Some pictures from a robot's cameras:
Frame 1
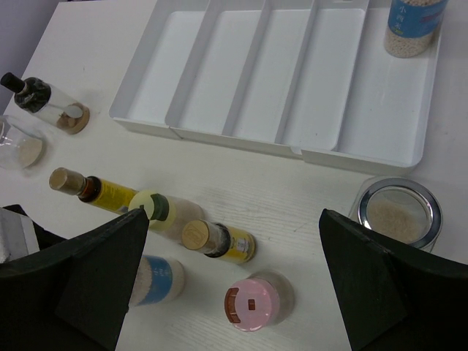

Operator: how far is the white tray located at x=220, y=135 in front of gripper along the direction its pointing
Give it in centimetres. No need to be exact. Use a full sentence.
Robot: The along-axis distance from the fingertips to the white tray located at x=220, y=135 works out to 23 centimeters.
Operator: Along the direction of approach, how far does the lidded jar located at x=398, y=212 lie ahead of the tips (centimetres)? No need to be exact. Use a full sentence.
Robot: For the fingertips to be even with the lidded jar located at x=398, y=212, the arm must advance 11 centimeters.
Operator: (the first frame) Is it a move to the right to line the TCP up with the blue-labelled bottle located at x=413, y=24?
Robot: yes
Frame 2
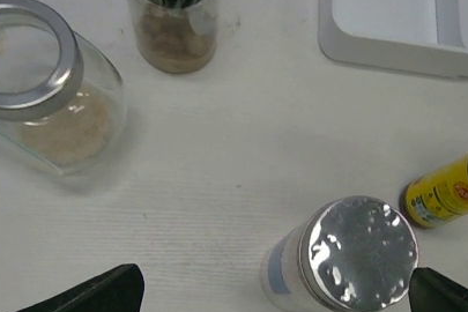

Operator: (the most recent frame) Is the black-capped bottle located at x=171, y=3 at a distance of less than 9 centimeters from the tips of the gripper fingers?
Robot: no
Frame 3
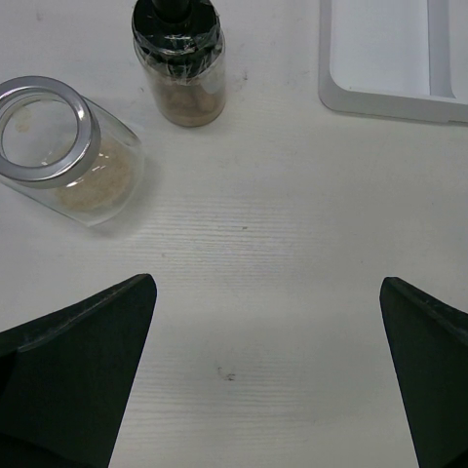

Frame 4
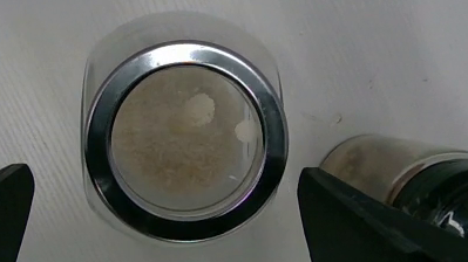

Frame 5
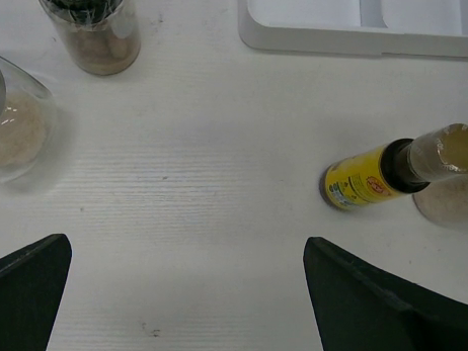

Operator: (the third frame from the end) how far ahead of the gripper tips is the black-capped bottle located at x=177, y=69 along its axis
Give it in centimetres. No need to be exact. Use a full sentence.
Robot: Along the gripper's pointing direction, the black-capped bottle located at x=177, y=69 lies ahead of the fingertips by 17 centimeters.
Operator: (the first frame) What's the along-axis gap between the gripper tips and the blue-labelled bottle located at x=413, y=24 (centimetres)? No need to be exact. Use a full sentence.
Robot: Only counting the approach direction, the blue-labelled bottle located at x=413, y=24 is forward of the fingertip plane by 29 centimeters.
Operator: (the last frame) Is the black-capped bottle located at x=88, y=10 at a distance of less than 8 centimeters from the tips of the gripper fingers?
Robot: no
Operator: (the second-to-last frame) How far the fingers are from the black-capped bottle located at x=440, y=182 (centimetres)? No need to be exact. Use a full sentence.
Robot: From the end effector fingertips to the black-capped bottle located at x=440, y=182 it is 10 centimeters.
